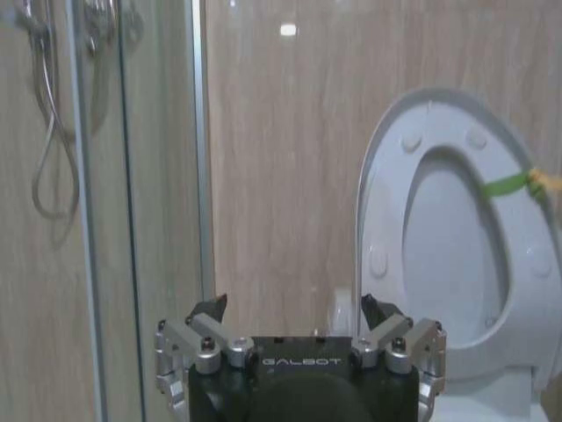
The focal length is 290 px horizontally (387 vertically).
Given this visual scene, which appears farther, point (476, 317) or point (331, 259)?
point (331, 259)

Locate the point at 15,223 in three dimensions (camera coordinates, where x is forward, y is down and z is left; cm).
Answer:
(95.7, 2.8, 89.4)

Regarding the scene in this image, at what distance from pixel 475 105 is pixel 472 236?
213 millimetres

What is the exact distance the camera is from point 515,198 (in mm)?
549

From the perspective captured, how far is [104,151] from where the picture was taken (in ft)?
1.49

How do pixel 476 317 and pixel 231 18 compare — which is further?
pixel 231 18

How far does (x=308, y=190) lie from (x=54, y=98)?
32.69 inches

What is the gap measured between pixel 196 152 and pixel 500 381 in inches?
32.10

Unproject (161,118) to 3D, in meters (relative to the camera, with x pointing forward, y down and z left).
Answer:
(0.652, -0.163, 0.276)

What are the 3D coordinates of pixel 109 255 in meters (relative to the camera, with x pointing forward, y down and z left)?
(0.443, 0.050, 0.268)

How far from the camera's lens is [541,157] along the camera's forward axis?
0.84m

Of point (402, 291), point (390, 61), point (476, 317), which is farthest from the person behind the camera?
point (390, 61)

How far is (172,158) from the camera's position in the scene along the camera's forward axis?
2.371 feet

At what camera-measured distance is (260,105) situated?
34.12 inches

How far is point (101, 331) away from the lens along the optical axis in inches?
17.05

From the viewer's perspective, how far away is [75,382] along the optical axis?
3.207 feet

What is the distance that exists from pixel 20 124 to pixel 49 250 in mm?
320

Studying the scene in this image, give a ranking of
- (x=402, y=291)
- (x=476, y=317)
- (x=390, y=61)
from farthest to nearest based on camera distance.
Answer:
(x=390, y=61)
(x=476, y=317)
(x=402, y=291)

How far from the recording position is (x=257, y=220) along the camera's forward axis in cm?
87.7

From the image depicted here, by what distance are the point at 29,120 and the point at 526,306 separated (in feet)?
4.54

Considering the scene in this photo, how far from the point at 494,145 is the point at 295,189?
49.6 cm

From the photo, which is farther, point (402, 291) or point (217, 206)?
point (217, 206)

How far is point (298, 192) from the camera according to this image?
34.20 inches
